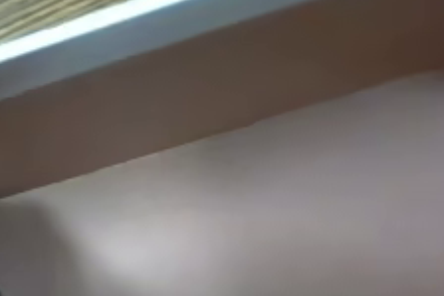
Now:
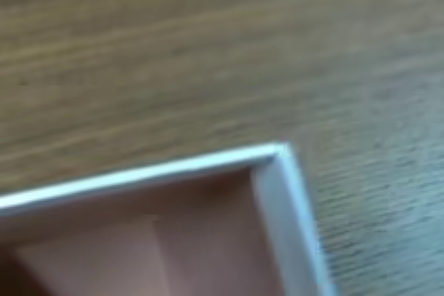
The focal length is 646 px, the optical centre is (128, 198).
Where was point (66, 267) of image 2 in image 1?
[352, 115]
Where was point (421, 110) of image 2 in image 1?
out of view
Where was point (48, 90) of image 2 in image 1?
out of view
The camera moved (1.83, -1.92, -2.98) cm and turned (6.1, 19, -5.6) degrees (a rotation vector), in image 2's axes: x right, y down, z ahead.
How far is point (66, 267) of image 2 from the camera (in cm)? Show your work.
Match in image 1: (352, 115)
Lens distortion: small
Corrected for the turn = (352, 115) rotated by (-6.1, -19, 5.6) degrees = (132, 198)
Shift in y = 198 - 267 = -69 px
Pixels from centre = 198 - 198 = 0 px
Depth = (focal length * move down - pixels from centre * move ahead) / shift = (646 * (-1.92) - 0 * (-2.98)) / (-69) = (-1240.32 - 0) / (-69) = -1240.32 / (-69) = 18.0 cm
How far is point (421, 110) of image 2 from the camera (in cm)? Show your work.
Match in image 1: out of view, so can't triangulate
Depth by eye ≈ 20.9 cm
